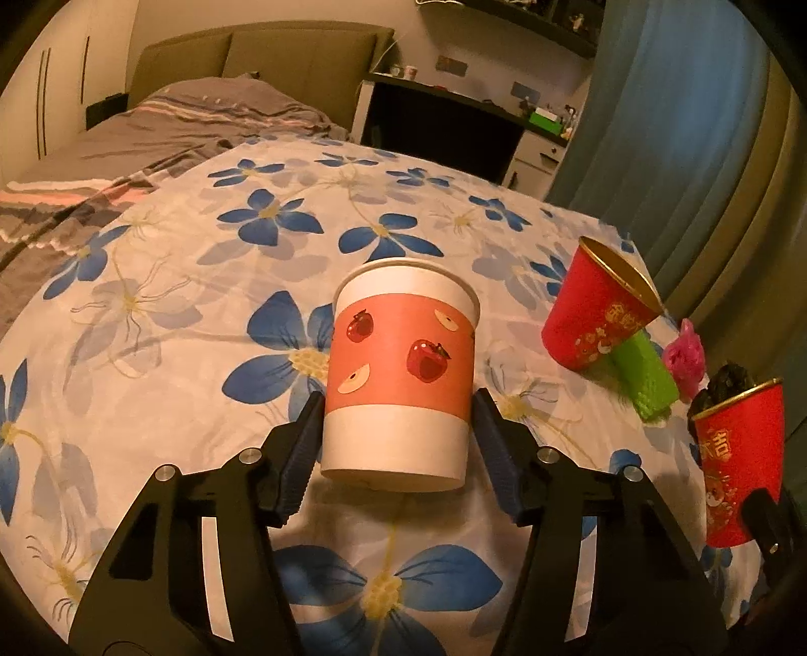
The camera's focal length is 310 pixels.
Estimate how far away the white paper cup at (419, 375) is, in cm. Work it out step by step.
Actual span ~ 5.3 cm
Opposite edges: (329, 368), (472, 380)
Span in pixels = sqrt((472 - 329)**2 + (380 - 368)**2) = 144 px
Depth = focal length * actual span / span in pixels = 310 * 5.3 / 144 = 11.4 cm
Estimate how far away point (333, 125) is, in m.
1.140
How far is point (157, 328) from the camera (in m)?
0.143
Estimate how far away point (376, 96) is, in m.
1.062
